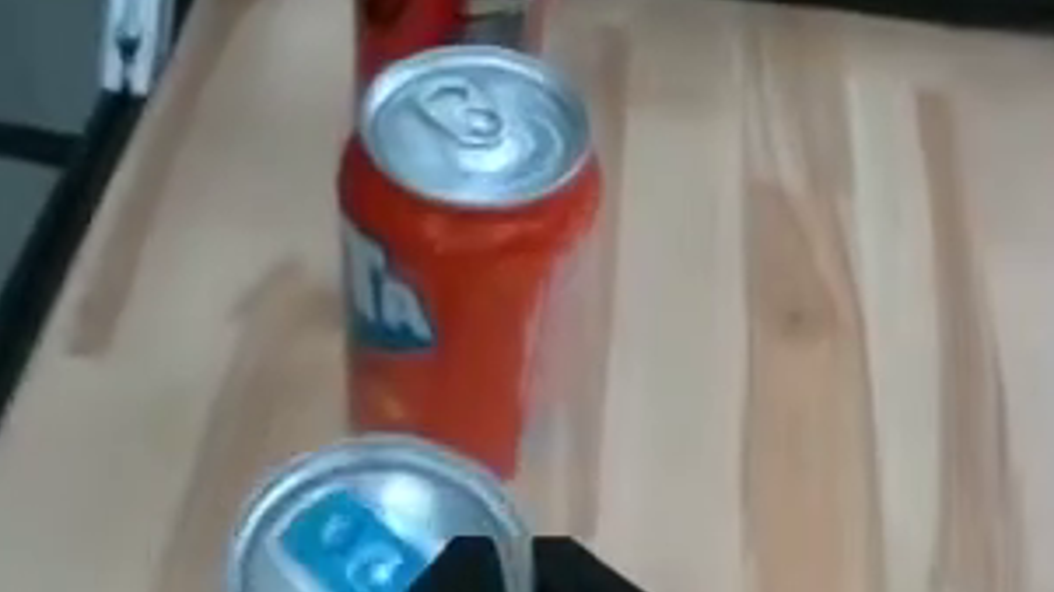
Find the true width of the silver lid seen at <474, 113>.
=> It measures about 2.1 inches.
Find the distance between the silver lid seen at <474, 113> and the camera.
=> It's roughly 10.6 inches from the lens.
